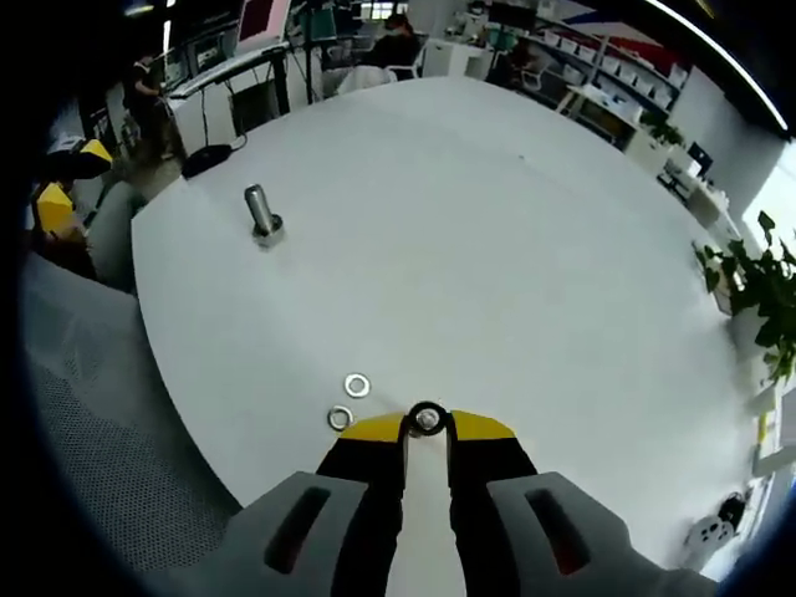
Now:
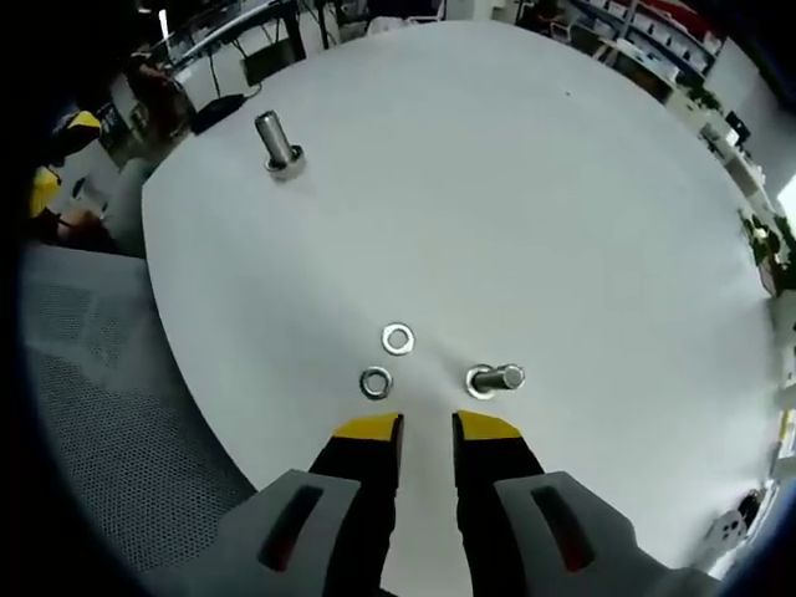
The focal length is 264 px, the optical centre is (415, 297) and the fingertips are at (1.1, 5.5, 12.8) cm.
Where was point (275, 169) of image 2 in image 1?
[259, 236]
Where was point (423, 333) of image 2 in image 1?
[377, 382]
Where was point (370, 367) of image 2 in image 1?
[335, 406]
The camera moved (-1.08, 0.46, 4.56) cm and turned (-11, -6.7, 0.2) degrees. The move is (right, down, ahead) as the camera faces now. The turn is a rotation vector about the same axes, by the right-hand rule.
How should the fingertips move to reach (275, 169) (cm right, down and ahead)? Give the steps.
In image 1: (259, 236)
Lens distortion: too large to triangulate
Depth ~ 18.9 cm
Right of the camera ~ -12.3 cm
Down from the camera ~ -11.3 cm
From the fingertips = (right, down, depth) - fingertips = (-12.3, -11.3, 18.9) - (1.1, 5.5, 12.8) = (-13.4, -16.8, 6.1) cm
If I closed now, would that point be between the fingertips? no
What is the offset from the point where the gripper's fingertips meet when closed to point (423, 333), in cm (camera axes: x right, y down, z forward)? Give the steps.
In image 1: (377, 382)
Lens distortion: too large to triangulate
Depth ~ 15.5 cm
Right of the camera = (x - centre x) * depth / focal length = (423 - 415) * 15.5 / 264 = 0.5 cm
Down from the camera = (y - centre y) * depth / focal length = (333 - 297) * 15.5 / 264 = 2.1 cm
From the fingertips = (right, down, depth) - fingertips = (0.5, 2.1, 15.5) - (1.1, 5.5, 12.8) = (-0.6, -3.4, 2.7) cm
If I closed now, would that point be between the fingertips? no
